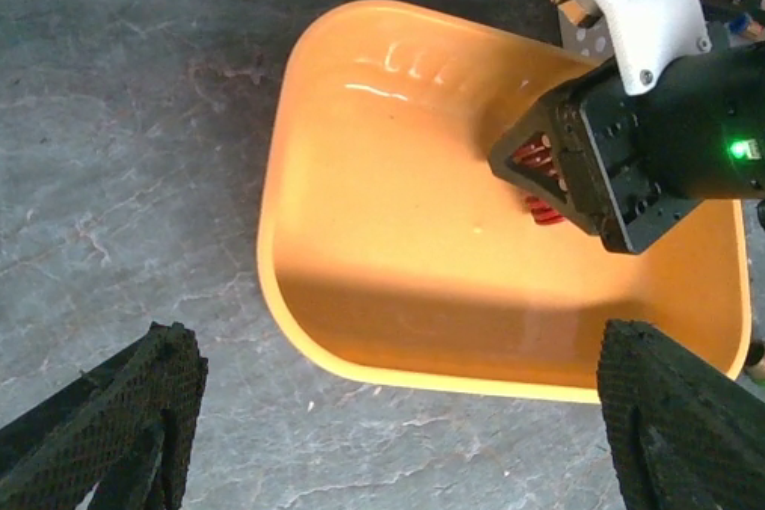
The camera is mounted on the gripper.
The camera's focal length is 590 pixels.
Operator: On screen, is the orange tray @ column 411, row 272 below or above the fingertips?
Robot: above
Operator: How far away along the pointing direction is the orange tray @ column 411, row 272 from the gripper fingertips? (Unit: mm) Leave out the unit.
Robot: 181
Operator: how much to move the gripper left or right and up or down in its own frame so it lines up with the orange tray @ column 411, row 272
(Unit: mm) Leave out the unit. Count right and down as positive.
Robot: 1, 105
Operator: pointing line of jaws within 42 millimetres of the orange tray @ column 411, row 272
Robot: no
